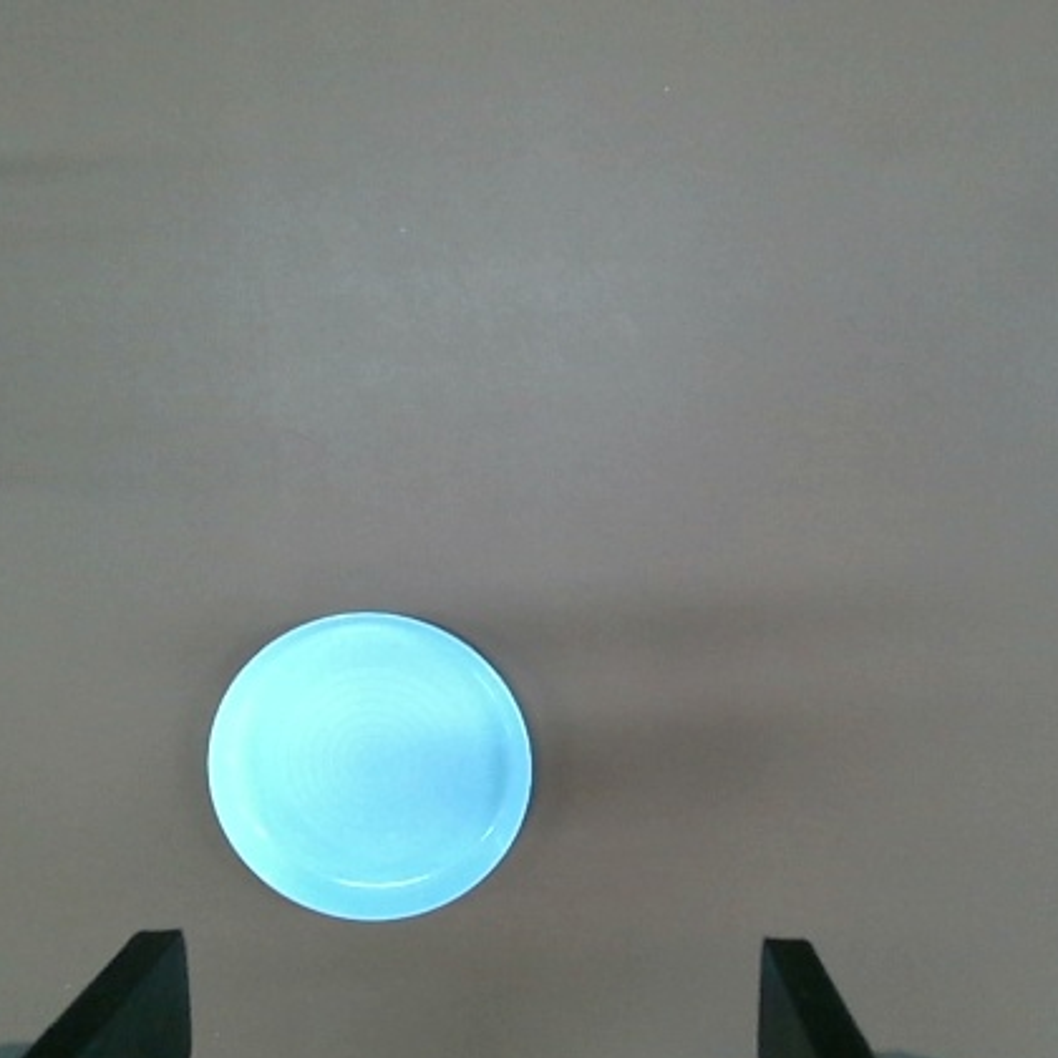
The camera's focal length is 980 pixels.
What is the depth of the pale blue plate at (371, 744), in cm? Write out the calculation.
Actual size ≈ 18.6 cm
Edge pixels: (207, 765), (530, 765)
Apparent size = 530 - 207 = 323 px
Distance = focal length · actual size / apparent size = 980 · 18.6 / 323 = 56.4 cm
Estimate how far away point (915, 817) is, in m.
0.59
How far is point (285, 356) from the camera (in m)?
0.54
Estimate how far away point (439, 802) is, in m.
0.58
